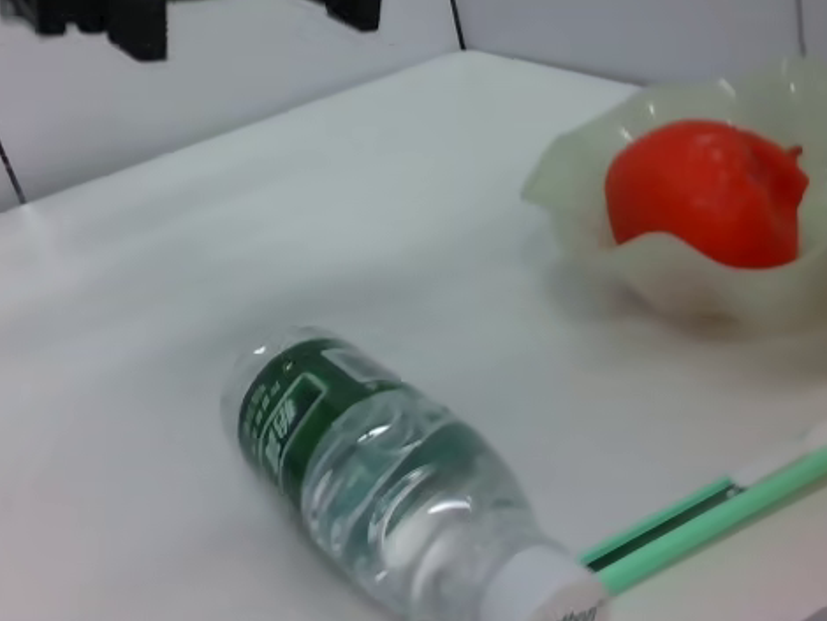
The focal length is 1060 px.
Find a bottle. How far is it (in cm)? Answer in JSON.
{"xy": [398, 491], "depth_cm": 31.4}
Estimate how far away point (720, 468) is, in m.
0.362
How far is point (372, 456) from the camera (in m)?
0.323
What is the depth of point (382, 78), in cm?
93.4
